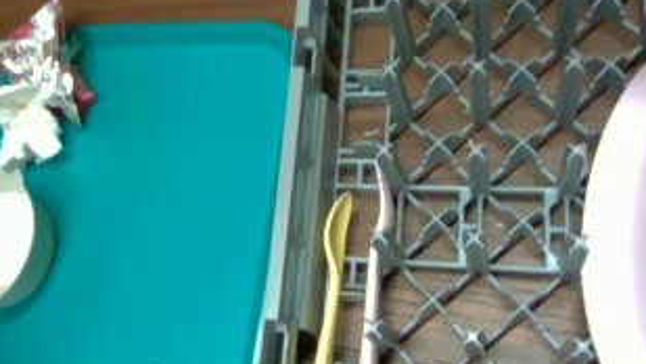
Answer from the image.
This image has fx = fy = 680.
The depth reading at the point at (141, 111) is 57.5 centimetres.
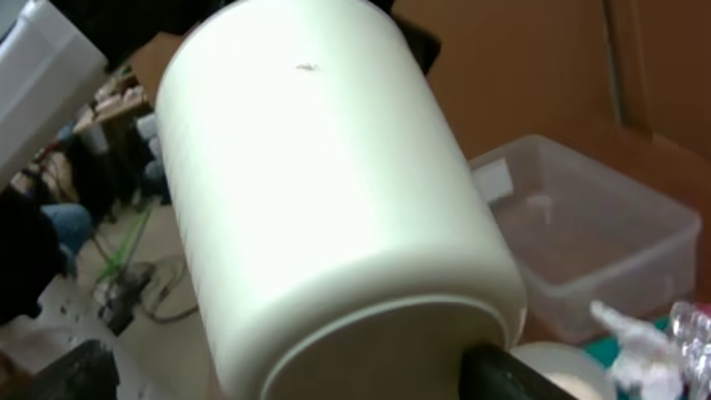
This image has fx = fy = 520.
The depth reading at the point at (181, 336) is 237.8 centimetres.
